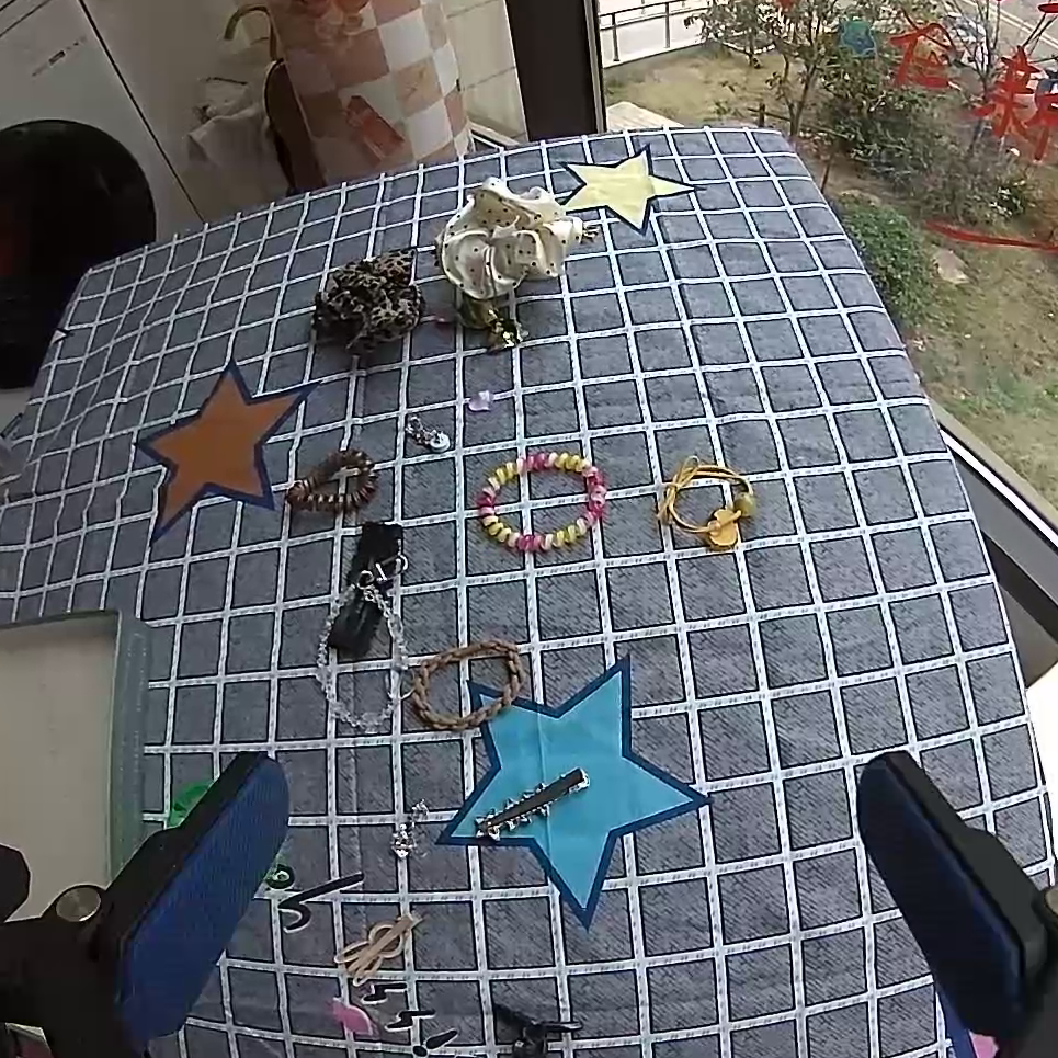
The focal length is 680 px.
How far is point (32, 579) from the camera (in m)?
0.43
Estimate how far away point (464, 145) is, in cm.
77.1
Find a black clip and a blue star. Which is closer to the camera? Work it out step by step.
Black clip: at (377, 558), depth ≈ 39.2 cm
Blue star: at (535, 747), depth ≈ 34.5 cm
Comparison: 34.5 < 39.2
Closer: blue star
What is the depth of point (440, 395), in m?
0.44
